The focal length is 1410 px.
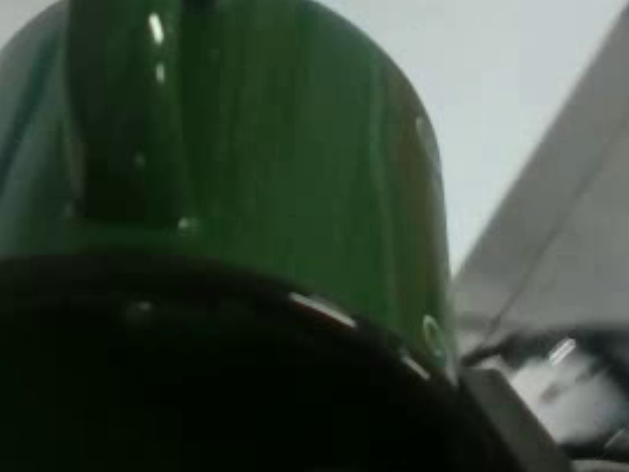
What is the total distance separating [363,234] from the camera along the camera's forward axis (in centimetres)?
15.3

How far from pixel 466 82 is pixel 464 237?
53 mm

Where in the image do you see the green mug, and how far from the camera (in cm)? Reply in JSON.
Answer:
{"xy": [197, 204], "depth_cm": 14.2}

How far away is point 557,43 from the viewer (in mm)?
493

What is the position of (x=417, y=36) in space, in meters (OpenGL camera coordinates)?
(0.035, 0.068, -0.477)

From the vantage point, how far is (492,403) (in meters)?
0.161

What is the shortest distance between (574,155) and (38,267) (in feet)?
3.790

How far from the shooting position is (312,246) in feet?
0.477

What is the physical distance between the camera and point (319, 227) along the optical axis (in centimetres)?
14.8

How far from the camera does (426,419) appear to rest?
0.149m

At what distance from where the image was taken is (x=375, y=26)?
18.66 inches

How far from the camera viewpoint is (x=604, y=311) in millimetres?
1245

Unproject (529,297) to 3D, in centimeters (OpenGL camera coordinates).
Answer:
(18.3, -5.3, -123.0)
